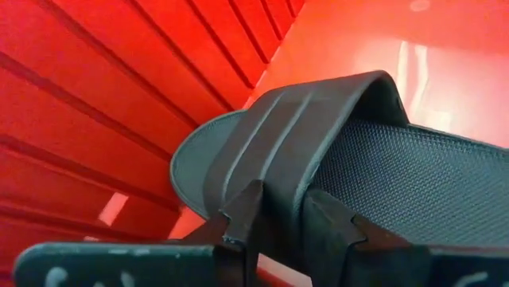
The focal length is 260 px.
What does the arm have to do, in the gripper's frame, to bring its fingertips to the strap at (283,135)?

Right 2 millimetres; up 21 millimetres; forward 12 millimetres.

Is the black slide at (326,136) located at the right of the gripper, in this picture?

Yes.

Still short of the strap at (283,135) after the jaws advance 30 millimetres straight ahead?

No.

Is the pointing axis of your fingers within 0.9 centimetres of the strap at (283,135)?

No.

